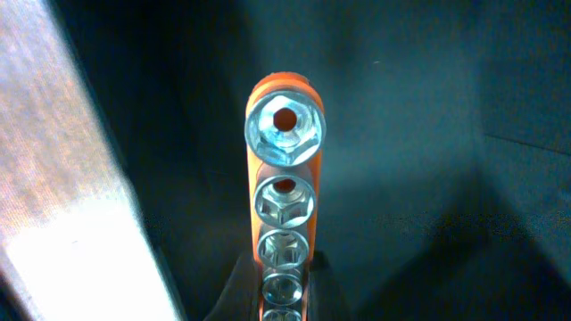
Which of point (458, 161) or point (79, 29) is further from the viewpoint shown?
point (458, 161)

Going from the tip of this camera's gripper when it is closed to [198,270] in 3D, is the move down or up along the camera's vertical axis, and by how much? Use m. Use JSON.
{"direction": "down", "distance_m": 0.026}

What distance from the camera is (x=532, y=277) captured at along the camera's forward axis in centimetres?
14.9

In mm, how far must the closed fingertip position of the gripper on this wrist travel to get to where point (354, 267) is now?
132

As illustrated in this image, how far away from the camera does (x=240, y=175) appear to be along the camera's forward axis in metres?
0.197

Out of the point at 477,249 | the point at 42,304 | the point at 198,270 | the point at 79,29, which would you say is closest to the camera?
the point at 79,29

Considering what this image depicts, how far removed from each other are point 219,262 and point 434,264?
5.60 inches

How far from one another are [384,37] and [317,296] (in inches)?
6.16

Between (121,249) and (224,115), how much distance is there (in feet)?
0.446

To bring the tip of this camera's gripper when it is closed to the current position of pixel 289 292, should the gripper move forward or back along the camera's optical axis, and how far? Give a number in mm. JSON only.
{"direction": "back", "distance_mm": 29}

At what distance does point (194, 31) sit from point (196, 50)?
1.1 centimetres

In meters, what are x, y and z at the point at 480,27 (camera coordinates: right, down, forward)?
(0.105, -0.070, 0.152)

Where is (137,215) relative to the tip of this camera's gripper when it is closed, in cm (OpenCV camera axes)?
(-6.1, -1.1, 2.6)

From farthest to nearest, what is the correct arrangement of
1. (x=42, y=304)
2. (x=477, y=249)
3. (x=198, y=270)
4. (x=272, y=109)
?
(x=42, y=304)
(x=477, y=249)
(x=198, y=270)
(x=272, y=109)

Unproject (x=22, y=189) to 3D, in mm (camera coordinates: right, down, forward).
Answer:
(-196, 23, 216)

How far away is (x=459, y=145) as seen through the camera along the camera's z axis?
18.3 centimetres

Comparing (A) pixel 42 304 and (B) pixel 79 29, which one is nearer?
(B) pixel 79 29

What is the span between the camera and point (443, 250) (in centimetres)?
19.7

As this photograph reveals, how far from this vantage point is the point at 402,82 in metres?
0.176

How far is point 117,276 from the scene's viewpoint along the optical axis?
9.06 inches

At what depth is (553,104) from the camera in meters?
0.120

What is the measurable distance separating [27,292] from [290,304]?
292 mm

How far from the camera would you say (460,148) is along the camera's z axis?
18.3 cm

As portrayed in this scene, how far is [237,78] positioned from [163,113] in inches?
1.97

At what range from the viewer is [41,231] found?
22.4cm

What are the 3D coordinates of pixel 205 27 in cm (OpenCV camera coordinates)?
(-4.7, -8.0, 17.5)
